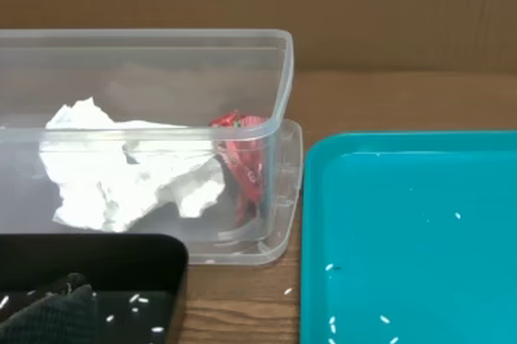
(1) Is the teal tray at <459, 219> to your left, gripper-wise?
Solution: no
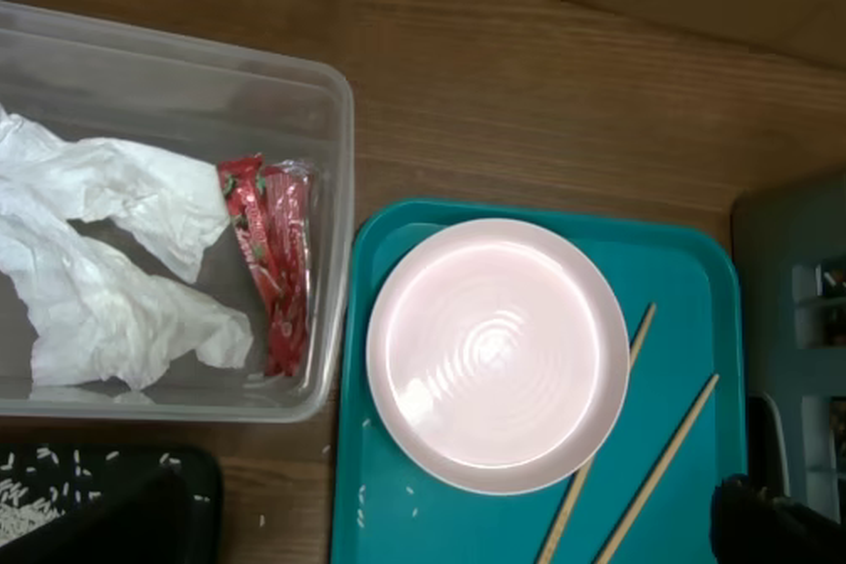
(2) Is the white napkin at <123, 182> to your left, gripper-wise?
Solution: yes
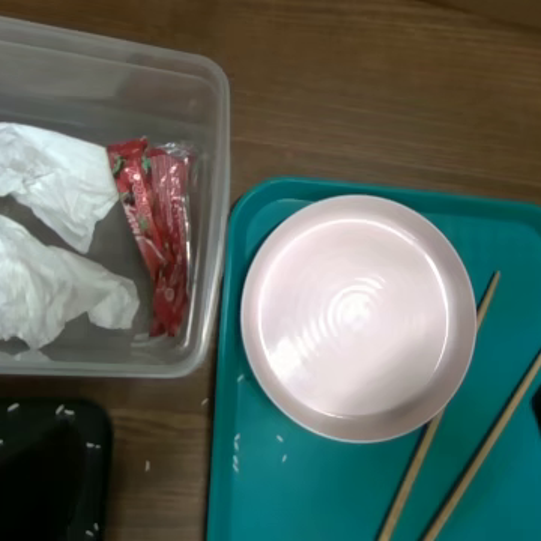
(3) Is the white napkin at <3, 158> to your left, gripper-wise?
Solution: yes
